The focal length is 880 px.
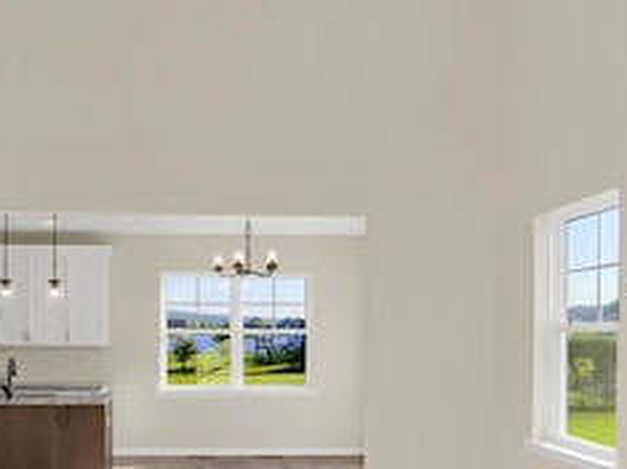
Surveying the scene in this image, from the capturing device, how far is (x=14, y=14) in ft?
18.9

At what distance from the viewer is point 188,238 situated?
1001 centimetres

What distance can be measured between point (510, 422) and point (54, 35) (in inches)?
154

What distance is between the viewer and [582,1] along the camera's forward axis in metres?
4.93

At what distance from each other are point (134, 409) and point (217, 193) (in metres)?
4.70

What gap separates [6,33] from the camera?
5.75 m

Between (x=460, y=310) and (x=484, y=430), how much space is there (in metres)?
0.82

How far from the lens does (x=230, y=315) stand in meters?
10.1

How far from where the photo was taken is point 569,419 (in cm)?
528

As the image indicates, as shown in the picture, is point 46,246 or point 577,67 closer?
point 577,67

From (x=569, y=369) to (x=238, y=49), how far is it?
2.92 metres

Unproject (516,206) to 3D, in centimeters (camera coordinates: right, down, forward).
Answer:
(127, -16, 581)

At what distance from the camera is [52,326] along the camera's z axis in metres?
9.42

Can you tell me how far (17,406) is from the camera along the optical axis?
737 cm

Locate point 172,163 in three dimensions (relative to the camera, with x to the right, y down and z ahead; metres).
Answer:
(-0.95, -0.46, 5.82)

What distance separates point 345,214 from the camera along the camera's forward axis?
5963 mm

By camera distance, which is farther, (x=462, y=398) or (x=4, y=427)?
(x=4, y=427)

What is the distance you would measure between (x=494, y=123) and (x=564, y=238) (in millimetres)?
1069

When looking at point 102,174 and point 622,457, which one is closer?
point 622,457

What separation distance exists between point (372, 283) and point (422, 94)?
131 cm

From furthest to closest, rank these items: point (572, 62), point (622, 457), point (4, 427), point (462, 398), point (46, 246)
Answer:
point (46, 246) > point (4, 427) > point (462, 398) > point (572, 62) > point (622, 457)

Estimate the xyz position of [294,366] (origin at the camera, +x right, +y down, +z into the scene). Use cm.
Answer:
(-24, 154, 1013)

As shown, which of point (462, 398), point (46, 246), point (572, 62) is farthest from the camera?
point (46, 246)
